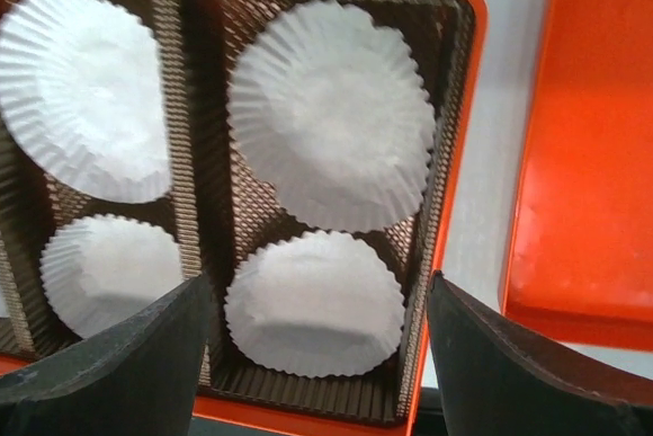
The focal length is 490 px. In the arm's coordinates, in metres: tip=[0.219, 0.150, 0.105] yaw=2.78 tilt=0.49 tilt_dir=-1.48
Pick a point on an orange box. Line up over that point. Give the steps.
Orange box: at (651, 257)
Going straight down, the gripper lands at: (357, 196)
Offset right in the picture ~ 0.134 m
Offset up in the picture ~ -0.024 m
Picture right, in the arm's axes = (cos(yaw), sin(yaw)) = (cos(2.78), sin(2.78)) = (-0.935, 0.354)
Picture up, in the arm's axes = (-sin(yaw), cos(yaw)) = (-0.354, -0.935)
Move = offset right * picture right + offset up * picture up = 0.134 * (-0.935, 0.354) + (-0.024) * (-0.354, -0.935) = (-0.117, 0.070) m
Goal = tip + move = (0.219, 0.150) + (-0.117, 0.070) = (0.102, 0.220) m
Distance to move = sqrt((-0.117)**2 + 0.070**2) = 0.136 m
Lined up to begin with (within 0.02 m)? 0.136 >= 0.02, so no
